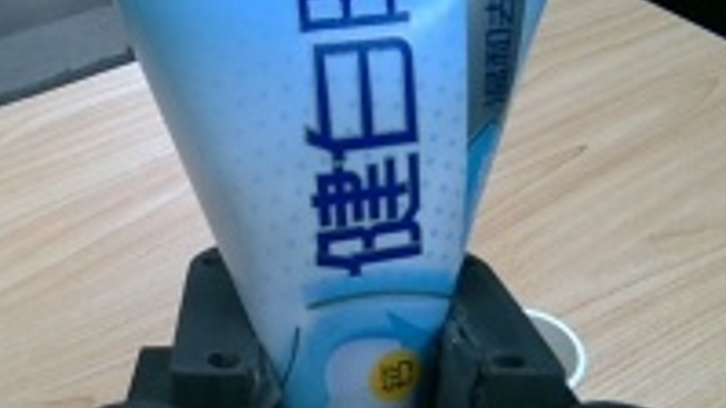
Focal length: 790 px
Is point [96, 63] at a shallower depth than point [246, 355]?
no
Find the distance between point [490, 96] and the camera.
about 8.5 centimeters
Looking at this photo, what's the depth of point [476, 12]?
about 8.1 centimeters
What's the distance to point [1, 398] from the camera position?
about 25.6 centimeters
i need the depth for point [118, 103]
about 39.2 centimeters
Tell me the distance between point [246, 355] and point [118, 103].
about 33.8 centimeters
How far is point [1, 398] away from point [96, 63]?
about 136.2 centimeters
